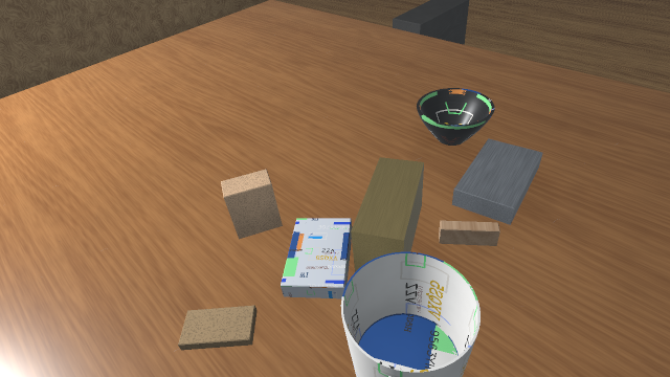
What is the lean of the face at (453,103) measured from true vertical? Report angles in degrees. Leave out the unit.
30
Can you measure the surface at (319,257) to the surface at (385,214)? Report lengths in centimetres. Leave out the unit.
8
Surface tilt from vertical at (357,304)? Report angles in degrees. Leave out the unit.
3
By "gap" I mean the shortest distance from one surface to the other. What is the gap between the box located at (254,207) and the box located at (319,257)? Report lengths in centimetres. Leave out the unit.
2
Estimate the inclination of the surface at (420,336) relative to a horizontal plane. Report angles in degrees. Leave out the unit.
0
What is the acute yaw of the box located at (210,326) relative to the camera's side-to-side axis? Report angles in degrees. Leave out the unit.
1
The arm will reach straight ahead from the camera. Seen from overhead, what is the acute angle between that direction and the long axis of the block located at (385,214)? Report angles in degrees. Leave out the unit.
23
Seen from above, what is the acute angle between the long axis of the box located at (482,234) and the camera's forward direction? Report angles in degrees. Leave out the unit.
77
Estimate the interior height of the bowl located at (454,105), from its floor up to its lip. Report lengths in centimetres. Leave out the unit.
5
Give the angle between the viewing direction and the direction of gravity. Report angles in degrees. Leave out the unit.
49
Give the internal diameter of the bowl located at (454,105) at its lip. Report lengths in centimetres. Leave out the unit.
9
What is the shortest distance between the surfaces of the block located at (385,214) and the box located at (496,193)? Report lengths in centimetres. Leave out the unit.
3
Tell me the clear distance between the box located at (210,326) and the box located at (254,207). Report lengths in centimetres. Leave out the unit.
10
